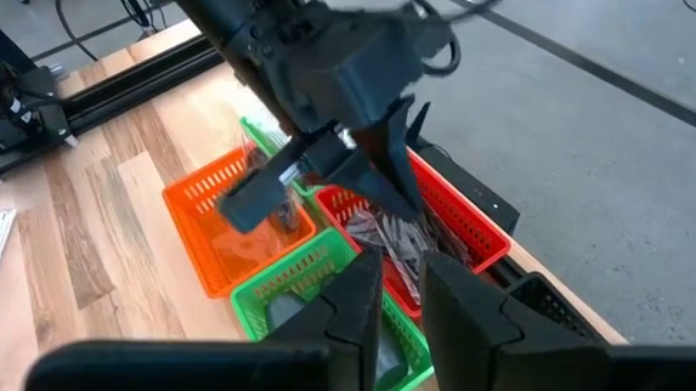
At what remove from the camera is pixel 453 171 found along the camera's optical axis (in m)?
0.885

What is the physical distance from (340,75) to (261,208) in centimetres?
8.1

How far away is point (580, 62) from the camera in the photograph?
1.691 metres

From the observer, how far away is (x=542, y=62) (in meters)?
1.731

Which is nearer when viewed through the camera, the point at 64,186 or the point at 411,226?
the point at 411,226

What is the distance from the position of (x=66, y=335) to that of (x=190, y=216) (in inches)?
6.58

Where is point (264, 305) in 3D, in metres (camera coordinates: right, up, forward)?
(-0.076, -0.101, 0.363)

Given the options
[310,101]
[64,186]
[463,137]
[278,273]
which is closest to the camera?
[310,101]

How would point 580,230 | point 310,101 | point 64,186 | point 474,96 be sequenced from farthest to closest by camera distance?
point 474,96 > point 580,230 > point 64,186 > point 310,101

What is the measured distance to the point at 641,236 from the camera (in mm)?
1214

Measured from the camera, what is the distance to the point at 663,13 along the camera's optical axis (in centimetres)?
178.7

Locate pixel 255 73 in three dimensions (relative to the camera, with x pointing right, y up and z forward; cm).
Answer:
(-5.1, 6.8, 22.1)

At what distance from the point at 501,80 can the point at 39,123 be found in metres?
1.646

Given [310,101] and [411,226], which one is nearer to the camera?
[310,101]

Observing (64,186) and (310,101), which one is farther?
(64,186)

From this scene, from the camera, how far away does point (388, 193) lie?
0.257 metres

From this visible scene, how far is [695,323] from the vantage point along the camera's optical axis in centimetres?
105.0

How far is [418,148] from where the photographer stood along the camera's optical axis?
932 millimetres

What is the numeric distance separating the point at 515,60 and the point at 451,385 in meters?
1.965

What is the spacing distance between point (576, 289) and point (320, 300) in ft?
4.314

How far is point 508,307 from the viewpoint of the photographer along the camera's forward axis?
0.068 m

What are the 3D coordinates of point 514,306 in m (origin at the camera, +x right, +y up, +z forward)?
(0.030, -0.020, 0.069)

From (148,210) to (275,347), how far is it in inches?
20.13
